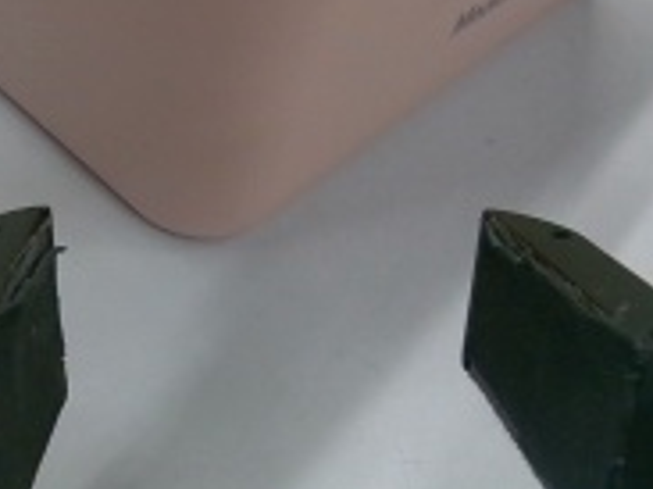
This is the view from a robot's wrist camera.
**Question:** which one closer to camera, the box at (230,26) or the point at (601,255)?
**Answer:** the point at (601,255)

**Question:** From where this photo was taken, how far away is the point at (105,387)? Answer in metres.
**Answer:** 0.147m

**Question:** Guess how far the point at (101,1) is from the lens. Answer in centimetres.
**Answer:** 13.9cm

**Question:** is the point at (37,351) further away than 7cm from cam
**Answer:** yes

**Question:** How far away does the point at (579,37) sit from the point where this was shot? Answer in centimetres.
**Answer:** 26.6cm

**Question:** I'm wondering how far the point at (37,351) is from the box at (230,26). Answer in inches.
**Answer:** 2.5in

